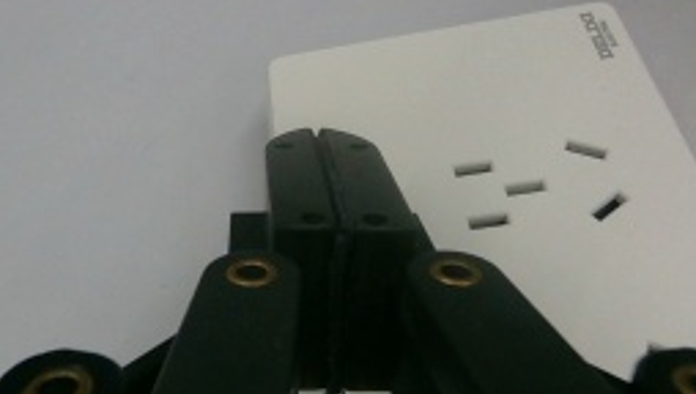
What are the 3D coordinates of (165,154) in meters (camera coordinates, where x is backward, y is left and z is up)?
(-0.172, 0.054, 0.013)

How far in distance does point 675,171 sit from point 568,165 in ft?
0.067

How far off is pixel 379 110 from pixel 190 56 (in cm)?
8.1

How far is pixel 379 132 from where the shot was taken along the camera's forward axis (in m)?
0.141

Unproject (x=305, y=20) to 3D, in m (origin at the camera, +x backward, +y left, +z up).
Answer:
(-0.195, 0.014, 0.058)

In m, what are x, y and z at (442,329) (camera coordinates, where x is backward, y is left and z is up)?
(-0.064, -0.010, -0.014)

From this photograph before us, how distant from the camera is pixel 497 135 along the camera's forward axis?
0.453ft

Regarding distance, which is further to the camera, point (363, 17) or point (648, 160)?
point (363, 17)

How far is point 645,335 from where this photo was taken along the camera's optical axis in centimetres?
11.4

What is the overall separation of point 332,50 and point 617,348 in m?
0.094

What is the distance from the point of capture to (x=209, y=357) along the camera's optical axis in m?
0.061

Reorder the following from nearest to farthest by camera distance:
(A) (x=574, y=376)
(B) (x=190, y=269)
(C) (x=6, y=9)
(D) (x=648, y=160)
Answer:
(A) (x=574, y=376), (D) (x=648, y=160), (B) (x=190, y=269), (C) (x=6, y=9)

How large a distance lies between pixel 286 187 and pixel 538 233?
57mm

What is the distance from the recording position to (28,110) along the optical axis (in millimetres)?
186

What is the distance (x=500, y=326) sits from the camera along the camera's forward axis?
6.6 centimetres

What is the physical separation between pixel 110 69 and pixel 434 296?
0.160m

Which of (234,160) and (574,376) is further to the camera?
(234,160)

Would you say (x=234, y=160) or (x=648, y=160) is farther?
(x=234, y=160)

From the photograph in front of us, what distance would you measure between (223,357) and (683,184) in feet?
0.350

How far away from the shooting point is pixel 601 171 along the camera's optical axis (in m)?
0.132

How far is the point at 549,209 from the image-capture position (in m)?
0.128

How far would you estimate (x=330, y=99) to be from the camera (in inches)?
5.78

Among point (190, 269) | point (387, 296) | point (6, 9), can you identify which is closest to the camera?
point (387, 296)
